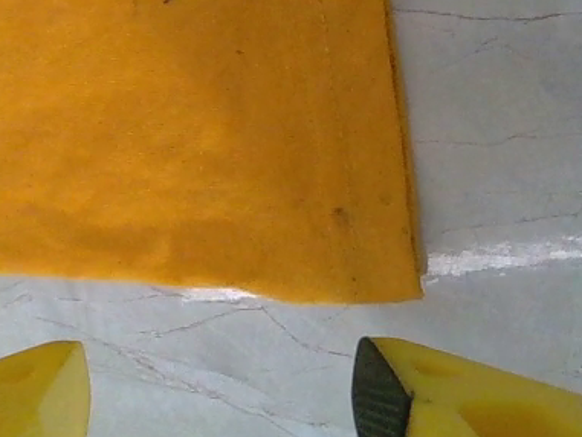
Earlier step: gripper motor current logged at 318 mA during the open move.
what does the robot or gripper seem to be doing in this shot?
It looks like the gripper is being positioned near the corner of an orange-yellow cloth, probably to grasp or fold it.

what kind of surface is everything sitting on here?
Pale grey, marble-look surface with thin veins

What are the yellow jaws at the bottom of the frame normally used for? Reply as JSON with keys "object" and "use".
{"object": "gripper jaws", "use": "grasping and holding items"}

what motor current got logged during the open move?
The logged gripper motor current was 318 mA.

to point at the hem near x=362, y=112 how must the gripper move in left right and up down
Give it in centimeters.
3.3 centimeters to the right / 1.8 centimeters up

